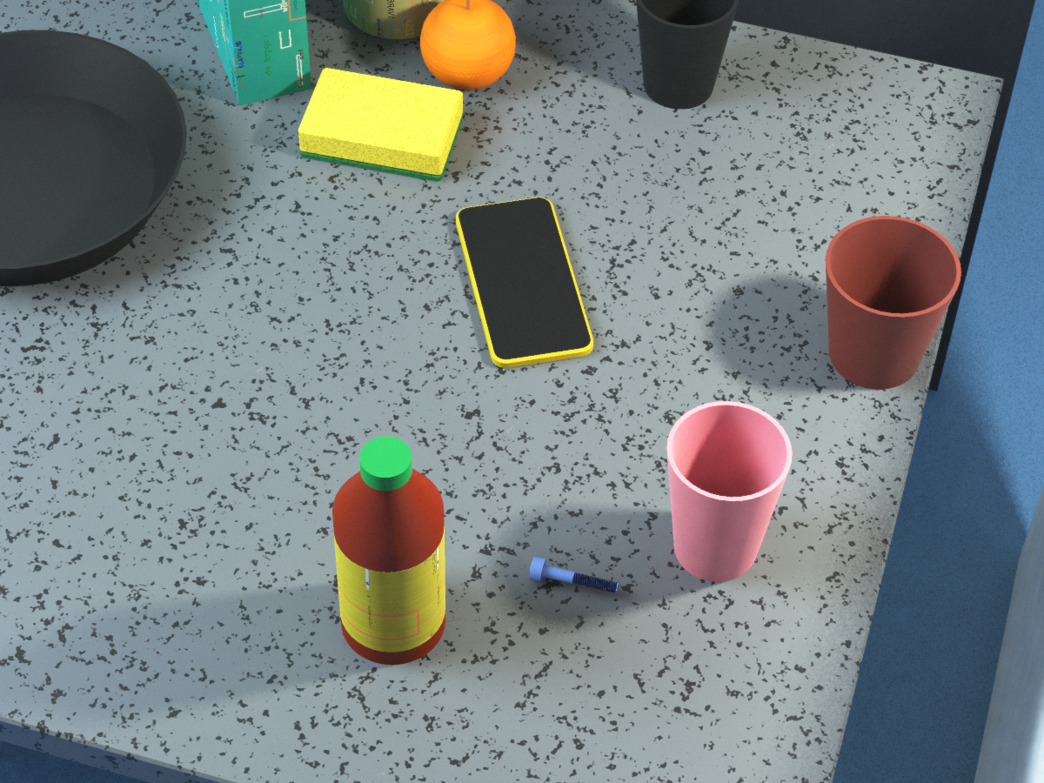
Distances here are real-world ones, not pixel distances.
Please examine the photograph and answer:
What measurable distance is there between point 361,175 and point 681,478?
42.5 centimetres

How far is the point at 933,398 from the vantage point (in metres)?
2.39

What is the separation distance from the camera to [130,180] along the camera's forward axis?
5.599ft

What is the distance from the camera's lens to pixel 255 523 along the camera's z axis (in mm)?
1522

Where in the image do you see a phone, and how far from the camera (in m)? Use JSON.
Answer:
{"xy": [523, 283], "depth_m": 1.645}

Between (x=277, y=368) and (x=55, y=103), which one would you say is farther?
(x=55, y=103)

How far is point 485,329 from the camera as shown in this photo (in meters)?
1.62

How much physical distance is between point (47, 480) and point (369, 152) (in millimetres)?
351

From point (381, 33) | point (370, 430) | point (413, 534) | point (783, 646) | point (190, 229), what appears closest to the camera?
point (413, 534)

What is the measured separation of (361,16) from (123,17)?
18.9 centimetres

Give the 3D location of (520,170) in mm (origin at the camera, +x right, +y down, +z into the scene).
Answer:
(-1, -163, 1725)

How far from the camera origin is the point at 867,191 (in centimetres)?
171.8

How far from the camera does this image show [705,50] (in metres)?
1.71

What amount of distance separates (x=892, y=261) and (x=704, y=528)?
10.68 inches

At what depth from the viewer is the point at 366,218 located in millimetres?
1692

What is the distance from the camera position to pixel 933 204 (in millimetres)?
1712

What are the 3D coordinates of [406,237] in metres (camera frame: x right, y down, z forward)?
(-0.083, -0.111, 1.681)

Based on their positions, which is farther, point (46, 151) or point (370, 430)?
point (46, 151)
